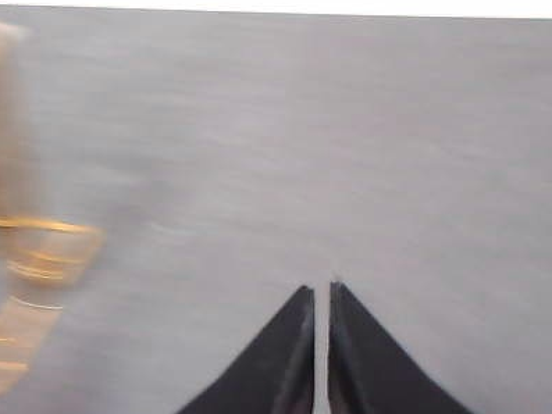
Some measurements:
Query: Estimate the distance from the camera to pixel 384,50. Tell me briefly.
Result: Maybe 64.5 cm.
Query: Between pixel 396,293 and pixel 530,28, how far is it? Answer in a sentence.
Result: That's roughly 45.0 cm.
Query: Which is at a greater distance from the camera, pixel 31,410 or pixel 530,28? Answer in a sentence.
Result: Pixel 530,28 sits farther back.
